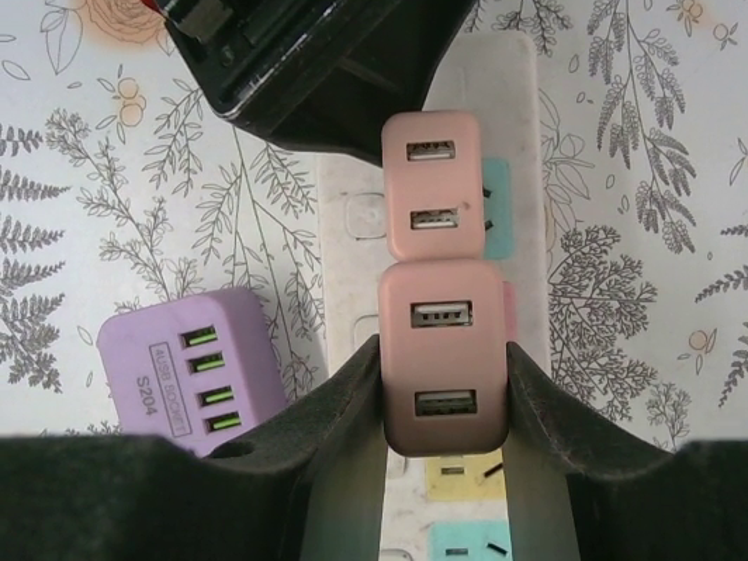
1. Given the white power strip at <504, 100> and the pink plug at <442, 314>, return the one closer to the camera.
The pink plug.
2. how long is the pink plug at <442, 314> actually, not in the image
In centimetres, please. No need to be exact.
Approx. 4 cm.
3. Depth of the purple strip at <183, 367> from the viewer, in centimetres? No need to be exact.
Approx. 19 cm.
